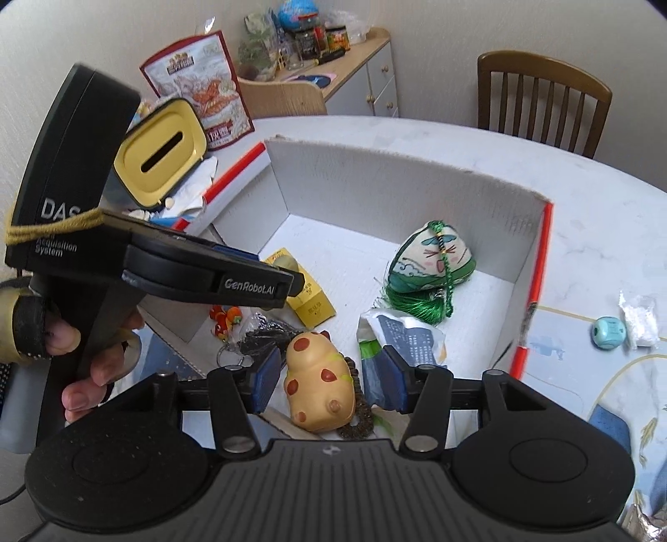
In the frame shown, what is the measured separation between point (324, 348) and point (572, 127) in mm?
1077

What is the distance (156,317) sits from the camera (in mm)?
249

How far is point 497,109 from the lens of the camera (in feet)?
2.616

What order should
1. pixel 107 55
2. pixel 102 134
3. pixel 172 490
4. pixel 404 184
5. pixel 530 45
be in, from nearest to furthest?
pixel 172 490 → pixel 102 134 → pixel 404 184 → pixel 107 55 → pixel 530 45

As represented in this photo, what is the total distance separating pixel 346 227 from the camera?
342 millimetres

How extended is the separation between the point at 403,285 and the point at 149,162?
16.49 inches

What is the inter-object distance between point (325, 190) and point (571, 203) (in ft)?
1.038

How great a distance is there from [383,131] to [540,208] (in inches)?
13.12

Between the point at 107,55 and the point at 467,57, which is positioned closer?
the point at 107,55

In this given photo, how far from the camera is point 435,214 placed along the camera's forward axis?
10.18 inches

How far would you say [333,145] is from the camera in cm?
26.3

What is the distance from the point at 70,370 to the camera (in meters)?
0.106

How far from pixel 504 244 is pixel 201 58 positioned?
52.5cm

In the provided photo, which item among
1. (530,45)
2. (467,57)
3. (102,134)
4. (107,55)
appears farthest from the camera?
(467,57)

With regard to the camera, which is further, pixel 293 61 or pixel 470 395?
pixel 293 61

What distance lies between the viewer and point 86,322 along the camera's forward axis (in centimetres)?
10.6

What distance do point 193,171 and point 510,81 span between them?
933 millimetres

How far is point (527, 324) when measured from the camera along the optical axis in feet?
0.481

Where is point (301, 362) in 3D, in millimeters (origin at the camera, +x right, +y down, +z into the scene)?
(-20, 58, 207)

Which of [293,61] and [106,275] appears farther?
[293,61]

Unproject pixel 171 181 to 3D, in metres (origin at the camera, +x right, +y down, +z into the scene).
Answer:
(-0.267, -0.161, 0.455)

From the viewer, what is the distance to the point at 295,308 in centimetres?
26.0

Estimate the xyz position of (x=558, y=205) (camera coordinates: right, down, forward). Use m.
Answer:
(0.287, -0.092, 0.308)
